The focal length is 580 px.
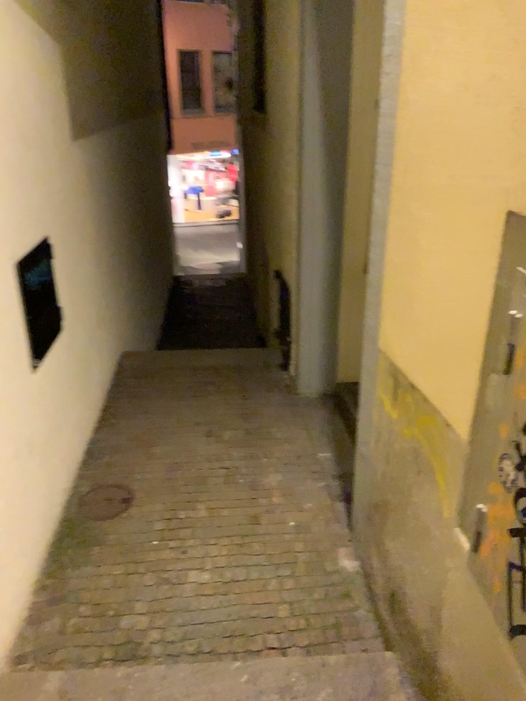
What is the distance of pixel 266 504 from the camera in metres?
3.02

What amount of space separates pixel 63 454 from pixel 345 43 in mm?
2687

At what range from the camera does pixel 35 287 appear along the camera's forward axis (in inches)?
96.7

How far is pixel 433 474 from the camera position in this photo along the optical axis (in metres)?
1.68

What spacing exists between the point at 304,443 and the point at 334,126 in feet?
6.28

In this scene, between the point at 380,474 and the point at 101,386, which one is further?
the point at 101,386

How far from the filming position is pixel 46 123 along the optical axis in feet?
9.02

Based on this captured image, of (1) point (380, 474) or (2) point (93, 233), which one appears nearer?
(1) point (380, 474)

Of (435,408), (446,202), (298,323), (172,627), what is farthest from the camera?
(298,323)

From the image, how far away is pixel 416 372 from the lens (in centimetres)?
179

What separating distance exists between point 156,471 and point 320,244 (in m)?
1.73

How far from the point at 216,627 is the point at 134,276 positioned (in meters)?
3.22

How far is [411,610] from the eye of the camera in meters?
1.87

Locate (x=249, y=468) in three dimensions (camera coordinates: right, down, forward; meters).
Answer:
(-0.07, 0.71, 3.32)

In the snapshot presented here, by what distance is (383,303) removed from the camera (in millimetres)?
2195

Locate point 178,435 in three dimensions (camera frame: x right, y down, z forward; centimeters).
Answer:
(-52, 58, 365)

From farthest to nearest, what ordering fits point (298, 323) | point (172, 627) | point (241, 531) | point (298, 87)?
point (298, 323) > point (298, 87) > point (241, 531) > point (172, 627)

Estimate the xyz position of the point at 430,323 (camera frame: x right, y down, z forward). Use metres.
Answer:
(0.48, -0.06, 1.66)

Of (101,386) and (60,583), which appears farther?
(101,386)

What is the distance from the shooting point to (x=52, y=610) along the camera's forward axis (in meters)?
2.40

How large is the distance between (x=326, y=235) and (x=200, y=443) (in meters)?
1.52

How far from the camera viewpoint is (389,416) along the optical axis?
2127 mm

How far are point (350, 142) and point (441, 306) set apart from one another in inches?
85.6
